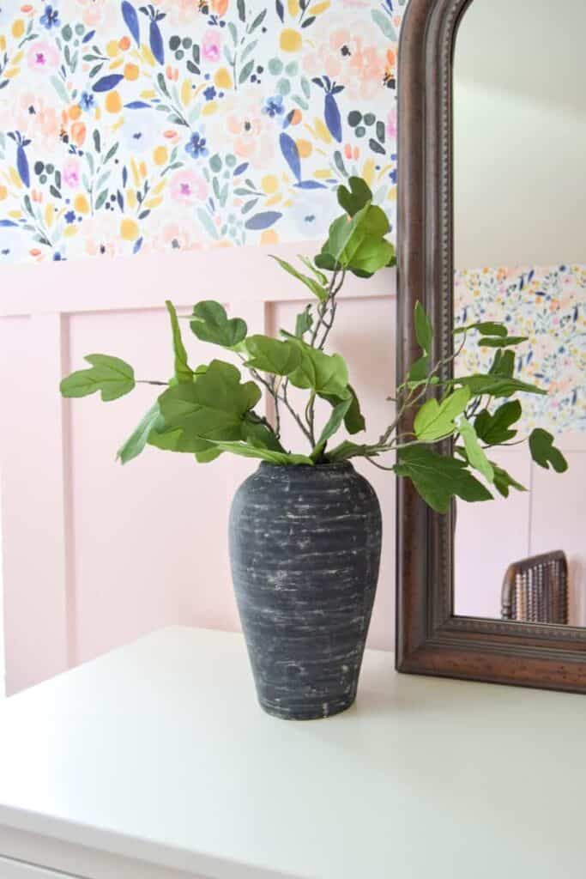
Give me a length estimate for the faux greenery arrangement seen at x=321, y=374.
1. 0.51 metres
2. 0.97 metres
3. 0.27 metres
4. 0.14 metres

1.

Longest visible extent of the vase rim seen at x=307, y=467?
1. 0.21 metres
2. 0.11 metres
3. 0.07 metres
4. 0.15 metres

2.

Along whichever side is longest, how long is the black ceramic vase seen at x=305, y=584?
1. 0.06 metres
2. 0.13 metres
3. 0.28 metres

3.

